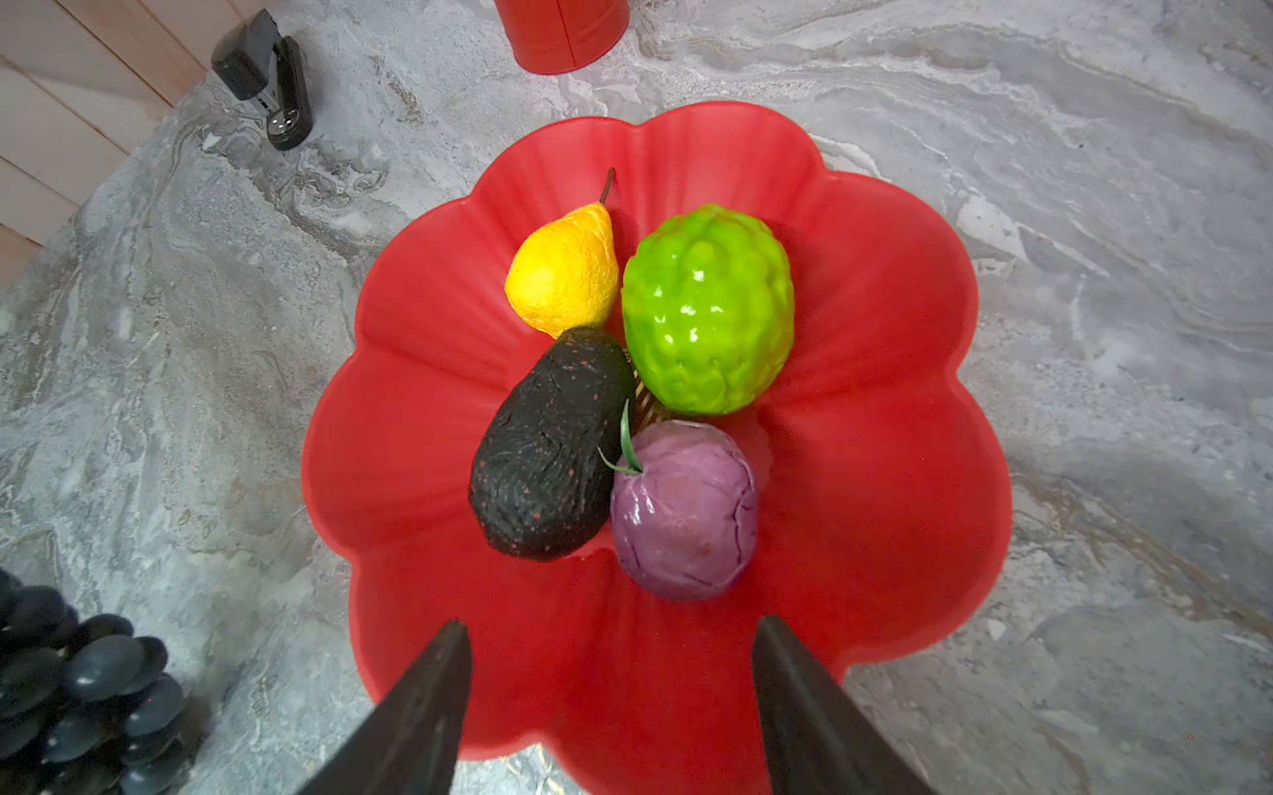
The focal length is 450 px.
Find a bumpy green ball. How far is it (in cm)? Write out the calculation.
Pixel: (709, 296)
Edge pixels: (623, 320), (793, 300)
Span in pixels = √((793 − 623)² + (320 − 300)²) = 171 px
Actual span ≈ 5.9 cm
Distance from the camera = focal length × actual span / span in pixels = 450 × 5.9 / 171 = 15.5 cm
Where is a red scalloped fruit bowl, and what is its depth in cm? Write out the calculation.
Pixel: (612, 674)
Edge pixels: (311, 515), (975, 404)
Span in pixels = √((975 − 311)² + (515 − 404)²) = 673 px
Actual span ≈ 23.1 cm
Distance from the camera = focal length × actual span / span in pixels = 450 × 23.1 / 673 = 15.4 cm
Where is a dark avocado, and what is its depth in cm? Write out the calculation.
Pixel: (541, 484)
Edge pixels: (525, 558), (578, 327)
Span in pixels = √((578 − 525)² + (558 − 327)²) = 237 px
Actual span ≈ 8.5 cm
Distance from the camera = focal length × actual span / span in pixels = 450 × 8.5 / 237 = 16.1 cm
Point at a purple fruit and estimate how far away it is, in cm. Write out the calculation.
Pixel: (683, 509)
Edge pixels: (611, 510), (756, 510)
Span in pixels = 756 − 611 = 145 px
Actual span ≈ 4.7 cm
Distance from the camera = focal length × actual span / span in pixels = 450 × 4.7 / 145 = 14.6 cm
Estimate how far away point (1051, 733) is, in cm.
14.0
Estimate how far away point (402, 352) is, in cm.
21.1
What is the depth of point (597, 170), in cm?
22.5
